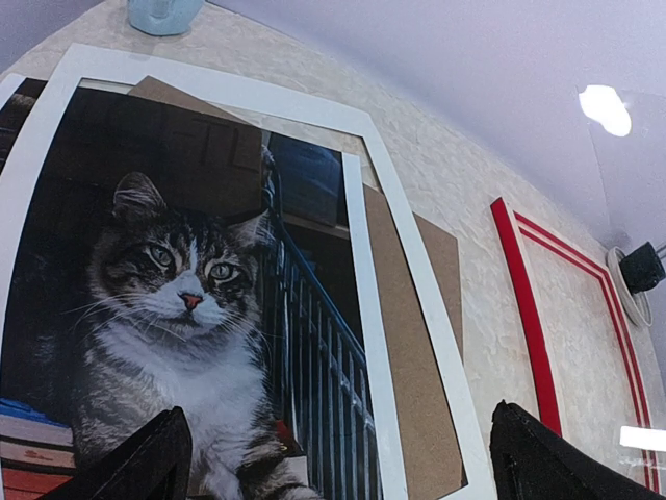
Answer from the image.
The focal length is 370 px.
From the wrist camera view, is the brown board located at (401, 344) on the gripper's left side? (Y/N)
N
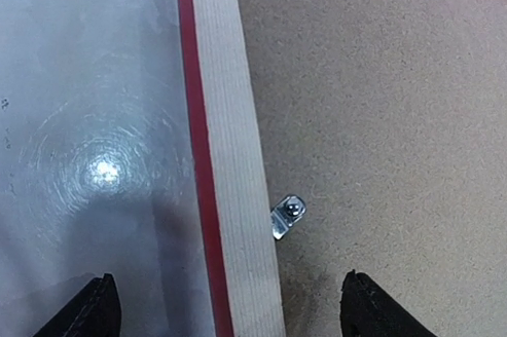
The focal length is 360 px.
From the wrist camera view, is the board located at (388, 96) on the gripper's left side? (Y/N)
N
